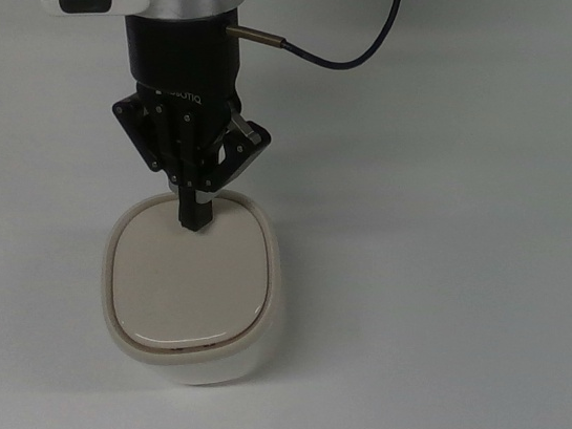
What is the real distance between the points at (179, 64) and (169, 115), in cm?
6.4
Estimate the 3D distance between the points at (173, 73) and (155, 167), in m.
0.11
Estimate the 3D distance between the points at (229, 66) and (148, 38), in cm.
5.7
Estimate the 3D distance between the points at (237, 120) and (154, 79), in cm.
6.3
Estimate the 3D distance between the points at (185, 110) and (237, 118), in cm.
3.6
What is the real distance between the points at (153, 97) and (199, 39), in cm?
8.1
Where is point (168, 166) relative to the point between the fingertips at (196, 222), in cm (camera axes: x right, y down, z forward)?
-1.5, -4.5, -2.7
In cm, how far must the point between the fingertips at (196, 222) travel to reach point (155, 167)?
5.5
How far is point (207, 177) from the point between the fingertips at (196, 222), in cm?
6.1
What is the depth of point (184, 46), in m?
0.61
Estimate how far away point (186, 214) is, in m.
0.70
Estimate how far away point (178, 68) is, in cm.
61.2
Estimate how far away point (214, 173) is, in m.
0.66
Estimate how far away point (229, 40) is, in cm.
62.8
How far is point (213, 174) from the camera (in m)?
0.66
